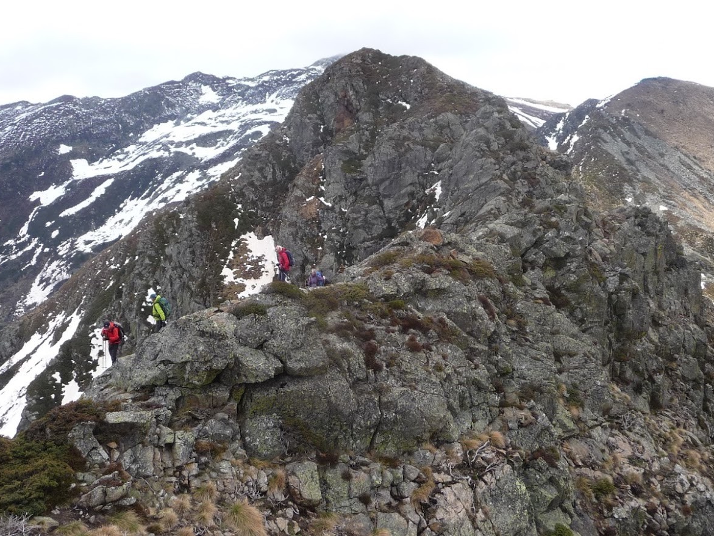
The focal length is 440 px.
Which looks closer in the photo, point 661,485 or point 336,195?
point 661,485

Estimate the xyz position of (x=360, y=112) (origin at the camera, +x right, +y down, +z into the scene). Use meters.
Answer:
(0.59, -25.89, 72.49)

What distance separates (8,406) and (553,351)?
83273 mm

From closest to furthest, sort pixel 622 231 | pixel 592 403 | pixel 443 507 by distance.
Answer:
pixel 443 507
pixel 592 403
pixel 622 231

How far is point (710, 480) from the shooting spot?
1910 cm

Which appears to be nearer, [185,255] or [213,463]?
[213,463]

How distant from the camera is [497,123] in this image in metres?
50.9

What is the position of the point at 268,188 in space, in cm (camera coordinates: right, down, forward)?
(-1589, -1423, 7828)

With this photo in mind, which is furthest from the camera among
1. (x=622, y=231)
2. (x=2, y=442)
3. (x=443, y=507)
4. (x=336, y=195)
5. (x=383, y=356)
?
(x=336, y=195)

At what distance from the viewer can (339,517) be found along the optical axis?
12063 mm

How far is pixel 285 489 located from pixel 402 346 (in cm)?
704

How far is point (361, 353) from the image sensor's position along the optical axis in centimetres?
1610

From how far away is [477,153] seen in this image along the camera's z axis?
47929 millimetres

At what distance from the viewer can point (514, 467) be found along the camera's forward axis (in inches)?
584

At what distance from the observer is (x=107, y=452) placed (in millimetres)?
11310

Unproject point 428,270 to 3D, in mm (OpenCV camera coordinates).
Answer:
(3480, 89, 21393)

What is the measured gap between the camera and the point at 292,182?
7464cm

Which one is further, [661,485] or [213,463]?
[661,485]

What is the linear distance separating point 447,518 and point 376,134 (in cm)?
6140

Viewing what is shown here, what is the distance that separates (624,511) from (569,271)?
13036 millimetres

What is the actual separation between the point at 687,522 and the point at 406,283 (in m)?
14.2

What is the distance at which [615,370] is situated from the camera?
23.9 m

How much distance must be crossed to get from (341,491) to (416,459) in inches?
110
